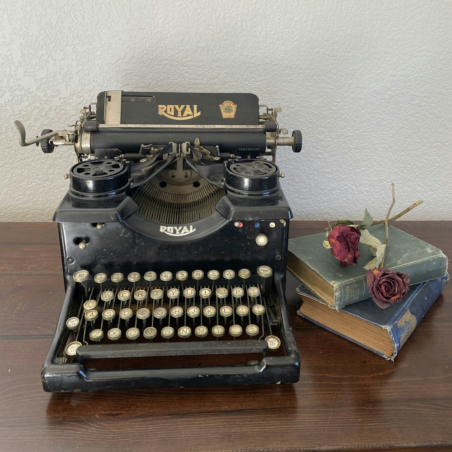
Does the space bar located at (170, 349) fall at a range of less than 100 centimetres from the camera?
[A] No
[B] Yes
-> B
